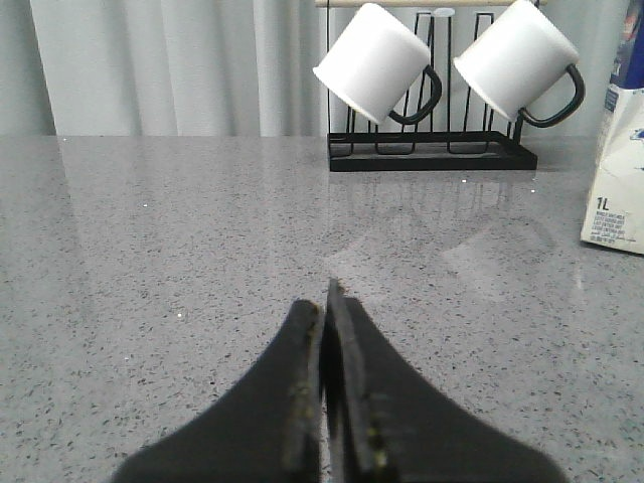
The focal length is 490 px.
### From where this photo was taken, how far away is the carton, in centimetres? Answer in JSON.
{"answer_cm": 33.9}

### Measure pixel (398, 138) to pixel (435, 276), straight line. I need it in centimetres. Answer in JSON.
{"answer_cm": 34.5}

